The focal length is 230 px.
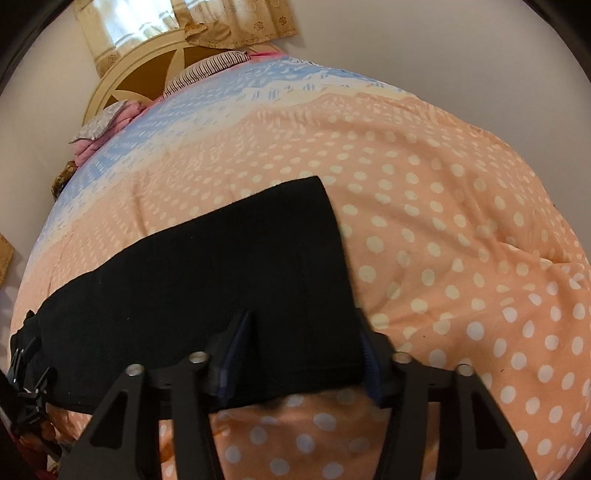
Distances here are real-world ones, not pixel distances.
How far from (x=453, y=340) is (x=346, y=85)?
1.398 ft

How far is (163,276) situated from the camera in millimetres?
139

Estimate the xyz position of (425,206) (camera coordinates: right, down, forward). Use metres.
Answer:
(0.083, -0.032, 0.130)

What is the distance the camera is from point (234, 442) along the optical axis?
85 millimetres

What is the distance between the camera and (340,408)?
0.284 ft

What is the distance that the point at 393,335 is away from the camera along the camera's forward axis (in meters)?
0.101

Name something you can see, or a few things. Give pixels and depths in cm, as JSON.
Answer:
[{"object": "peach polka-dot bedspread", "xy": [443, 221], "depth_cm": 12.3}]

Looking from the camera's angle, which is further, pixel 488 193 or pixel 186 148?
pixel 186 148

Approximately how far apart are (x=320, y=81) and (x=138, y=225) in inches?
16.79

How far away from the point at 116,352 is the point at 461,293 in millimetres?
229

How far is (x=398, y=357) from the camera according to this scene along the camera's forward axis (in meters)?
0.073

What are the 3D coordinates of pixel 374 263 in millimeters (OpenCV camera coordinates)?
(43, 4, 121)

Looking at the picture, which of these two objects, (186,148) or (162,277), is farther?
(186,148)

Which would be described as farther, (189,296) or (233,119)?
(233,119)

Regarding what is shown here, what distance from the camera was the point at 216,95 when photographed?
523mm

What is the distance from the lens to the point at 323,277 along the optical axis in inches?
4.70

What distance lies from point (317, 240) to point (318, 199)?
0.032 m

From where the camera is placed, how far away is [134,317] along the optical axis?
129 mm
